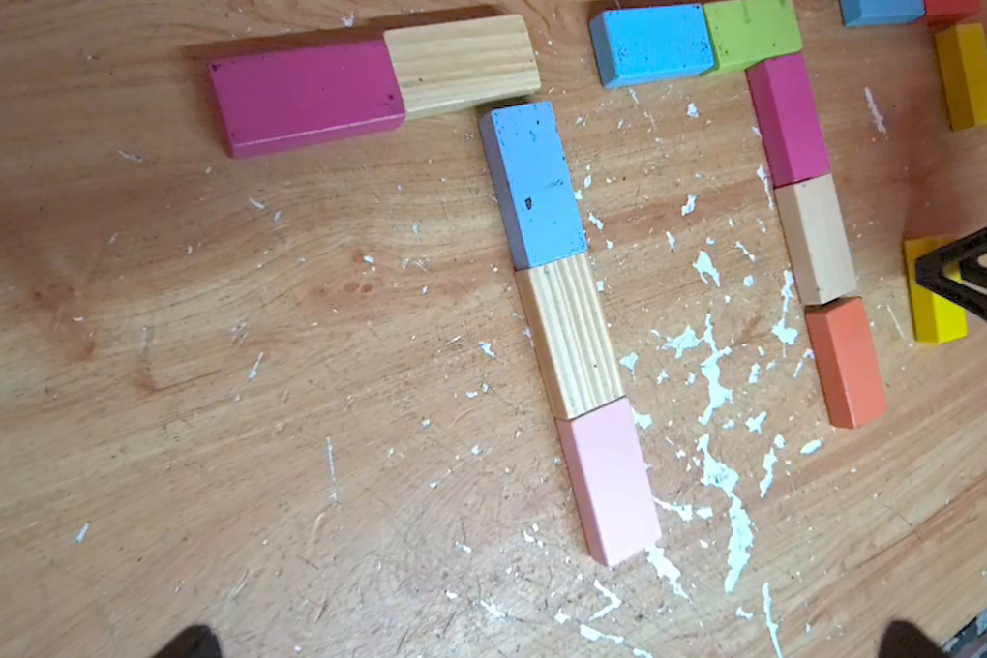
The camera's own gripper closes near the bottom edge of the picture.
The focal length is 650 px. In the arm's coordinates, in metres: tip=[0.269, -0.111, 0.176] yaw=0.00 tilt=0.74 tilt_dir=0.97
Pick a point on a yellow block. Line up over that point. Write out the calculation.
Yellow block: at (967, 75)
Where the gripper would land: (346, 487)
Gap right in the image ~ 0.363 m
Gap up in the image ~ 0.209 m
Image right, in the arm's axes = (cos(yaw), sin(yaw)) = (cos(0.00), sin(0.00)) = (1.000, 0.000)
Image up, in the arm's axes = (-sin(yaw), cos(yaw)) = (0.000, 1.000)
Move = gap right * image right + gap up * image up = 0.363 * (1.000, 0.000) + 0.209 * (0.000, 1.000) = (0.363, 0.209) m
New position = tip + move = (0.269, -0.111) + (0.363, 0.209) = (0.632, 0.098) m
Length of the move = sqrt(0.363**2 + 0.209**2) = 0.419 m
Already lined up (within 0.02 m)? 0.419 >= 0.02, so no
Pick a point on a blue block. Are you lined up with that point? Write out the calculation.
Blue block: at (528, 164)
Where the gripper would land: (346, 487)
Gap right in the image ~ 0.064 m
Gap up in the image ~ 0.116 m
Image right, in the arm's axes = (cos(yaw), sin(yaw)) = (cos(0.00), sin(0.00)) = (1.000, 0.000)
Image up, in the arm's axes = (-sin(yaw), cos(yaw)) = (0.000, 1.000)
Move = gap right * image right + gap up * image up = 0.064 * (1.000, 0.000) + 0.116 * (0.000, 1.000) = (0.064, 0.116) m
New position = tip + move = (0.269, -0.111) + (0.064, 0.116) = (0.333, 0.005) m
Length of the move = sqrt(0.064**2 + 0.116**2) = 0.132 m
Lined up (within 0.02 m)? 0.132 >= 0.02, so no
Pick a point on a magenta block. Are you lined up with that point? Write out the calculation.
Magenta block: at (296, 100)
Where the gripper would land: (346, 487)
Gap right in the image ~ -0.024 m
Gap up in the image ~ 0.125 m
Image right, in the arm's axes = (cos(yaw), sin(yaw)) = (cos(0.00), sin(0.00)) = (1.000, 0.000)
Image up, in the arm's axes = (-sin(yaw), cos(yaw)) = (0.000, 1.000)
Move = gap right * image right + gap up * image up = -0.024 * (1.000, 0.000) + 0.125 * (0.000, 1.000) = (-0.024, 0.125) m
New position = tip + move = (0.269, -0.111) + (-0.024, 0.125) = (0.245, 0.014) m
Length of the move = sqrt((-0.024)**2 + 0.125**2) = 0.127 m
Lined up (within 0.02 m)? 0.127 >= 0.02, so no
